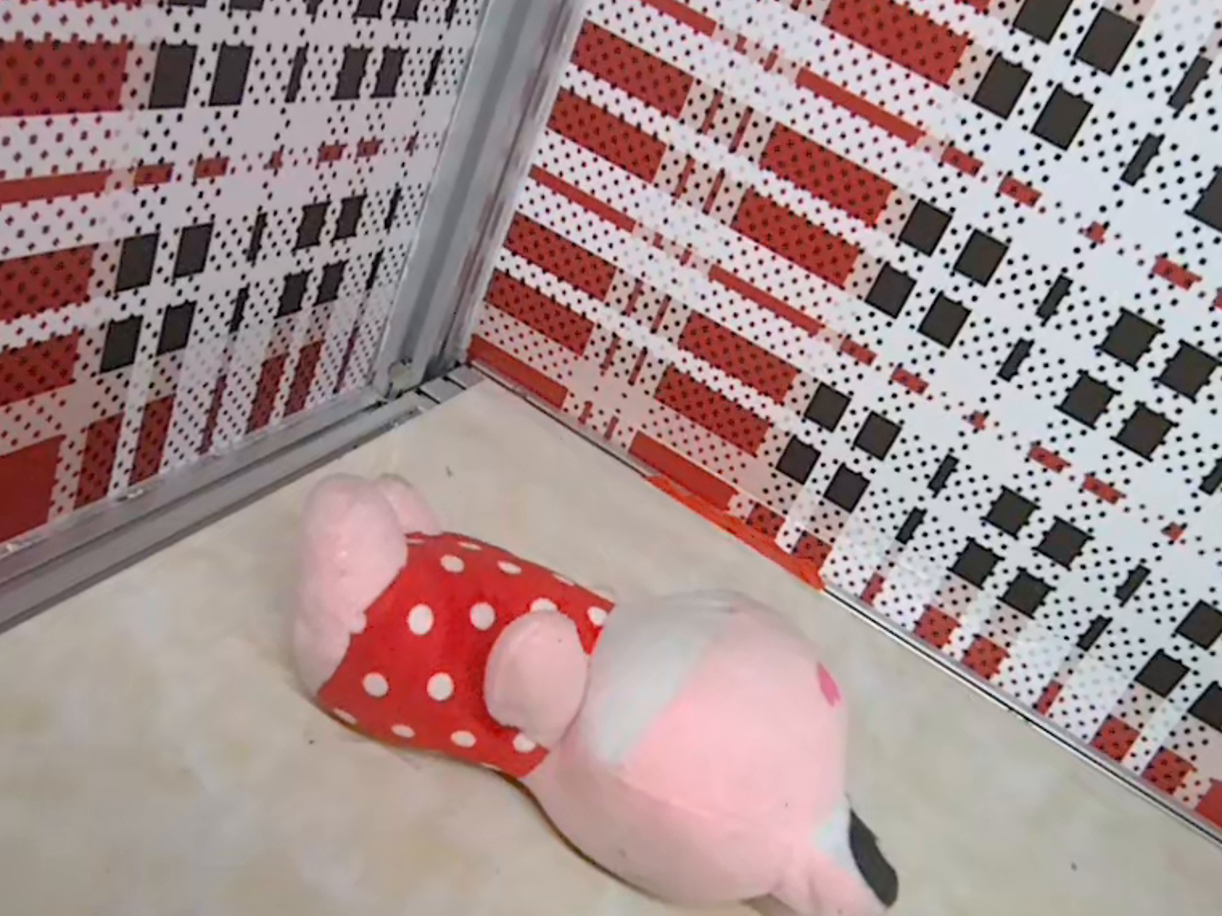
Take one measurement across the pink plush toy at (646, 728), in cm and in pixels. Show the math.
Actual span ≈ 17.1 cm
Edge pixels: (296, 610), (845, 795)
Span in the image = √((845 − 296)² + (795 − 610)²) = 579 px
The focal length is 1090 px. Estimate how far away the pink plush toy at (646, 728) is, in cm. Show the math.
Depth = focal length × actual span ÷ span in the image = 1090 × 17.1 ÷ 579 = 32.2 cm
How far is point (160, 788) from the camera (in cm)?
31.5
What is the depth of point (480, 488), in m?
0.51
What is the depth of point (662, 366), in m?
0.63
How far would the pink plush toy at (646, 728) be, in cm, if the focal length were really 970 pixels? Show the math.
Depth = focal length × actual span ÷ span in the image = 970 × 17.1 ÷ 579 = 28.6 cm
